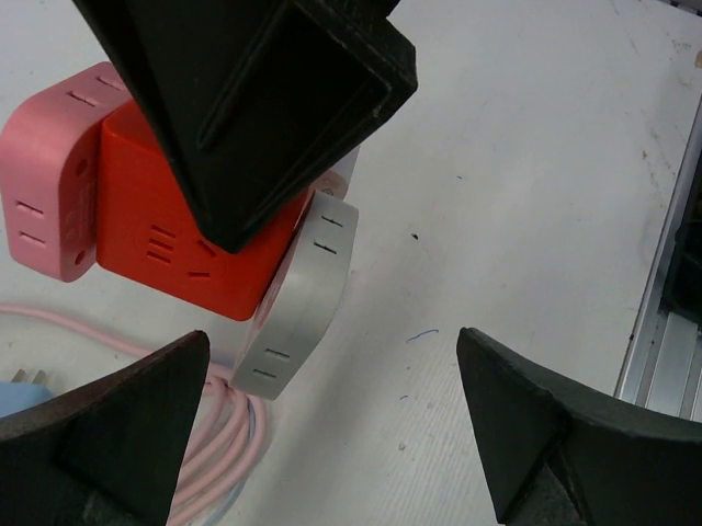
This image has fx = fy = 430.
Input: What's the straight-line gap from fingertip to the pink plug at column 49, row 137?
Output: Approximately 9.9 cm.
